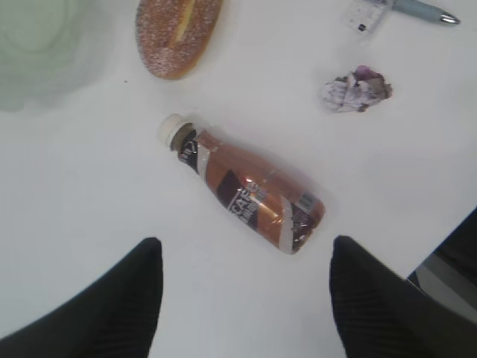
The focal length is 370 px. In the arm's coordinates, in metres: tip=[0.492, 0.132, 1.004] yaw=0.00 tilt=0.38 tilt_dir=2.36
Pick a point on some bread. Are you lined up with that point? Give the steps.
Bread: at (174, 29)
Going straight down, the gripper lands at: (312, 174)
Offset right in the image ≈ -0.112 m
Offset up in the image ≈ 0.127 m
Image right, in the arm's axes = (cos(yaw), sin(yaw)) = (cos(0.00), sin(0.00)) = (1.000, 0.000)
Image up, in the arm's axes = (-sin(yaw), cos(yaw)) = (0.000, 1.000)
Move = offset right · image right + offset up · image up = -0.112 · (1.000, 0.000) + 0.127 · (0.000, 1.000) = (-0.112, 0.127) m
Target = tip + move = (0.492, 0.132) + (-0.112, 0.127) = (0.380, 0.259) m
Distance to move = √((-0.112)² + 0.127²) = 0.169 m
Lined up (within 0.02 m)? 0.169 ≥ 0.02, so no
